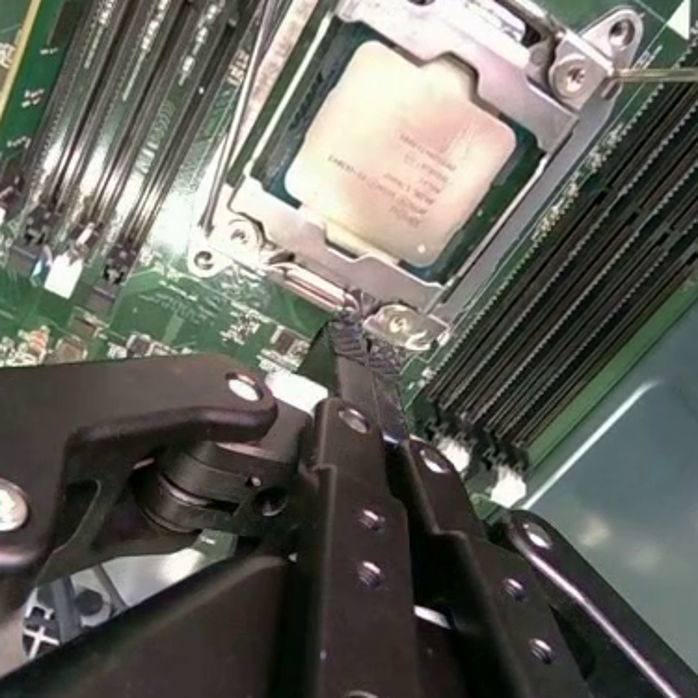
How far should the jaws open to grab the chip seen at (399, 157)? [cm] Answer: Just about 4.3 centimetres.
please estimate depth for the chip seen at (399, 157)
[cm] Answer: The chip seen at (399, 157) sits about 17.0 centimetres away.
